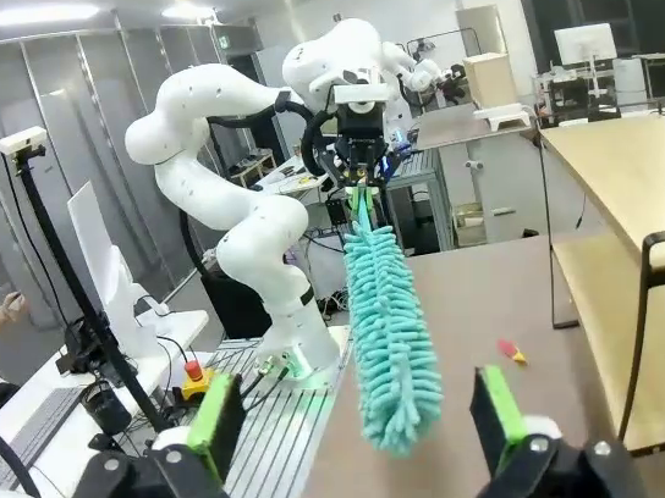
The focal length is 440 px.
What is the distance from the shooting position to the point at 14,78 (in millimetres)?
2329

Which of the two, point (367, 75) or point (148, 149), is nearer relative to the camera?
point (367, 75)

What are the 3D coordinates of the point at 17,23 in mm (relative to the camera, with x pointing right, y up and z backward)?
(-2275, 1624, -2293)

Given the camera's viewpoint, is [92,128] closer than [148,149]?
No

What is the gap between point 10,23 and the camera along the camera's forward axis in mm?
2231

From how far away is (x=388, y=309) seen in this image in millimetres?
439

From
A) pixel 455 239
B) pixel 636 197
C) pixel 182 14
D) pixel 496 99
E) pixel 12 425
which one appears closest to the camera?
pixel 636 197

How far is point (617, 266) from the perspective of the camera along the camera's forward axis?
522 millimetres

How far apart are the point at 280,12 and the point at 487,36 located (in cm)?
301.6

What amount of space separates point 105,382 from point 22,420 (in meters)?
0.38

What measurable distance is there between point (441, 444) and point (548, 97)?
5280 mm

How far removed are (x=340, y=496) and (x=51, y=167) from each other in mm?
3112

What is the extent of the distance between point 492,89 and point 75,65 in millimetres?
3082

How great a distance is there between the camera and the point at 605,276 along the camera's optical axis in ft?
1.70

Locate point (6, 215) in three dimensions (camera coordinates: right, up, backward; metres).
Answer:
(-2.045, 0.209, -2.232)

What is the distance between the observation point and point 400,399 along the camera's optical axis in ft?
1.17

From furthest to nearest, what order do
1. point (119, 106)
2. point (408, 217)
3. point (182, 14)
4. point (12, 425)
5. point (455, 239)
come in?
point (182, 14), point (119, 106), point (455, 239), point (408, 217), point (12, 425)

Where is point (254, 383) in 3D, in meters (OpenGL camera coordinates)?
(-0.175, -0.304, -0.952)

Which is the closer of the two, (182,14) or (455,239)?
(455,239)

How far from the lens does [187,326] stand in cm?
118.5

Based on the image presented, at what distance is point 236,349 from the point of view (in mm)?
1218

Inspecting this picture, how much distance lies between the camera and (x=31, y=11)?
2304 millimetres

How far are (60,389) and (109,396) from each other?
0.33 meters
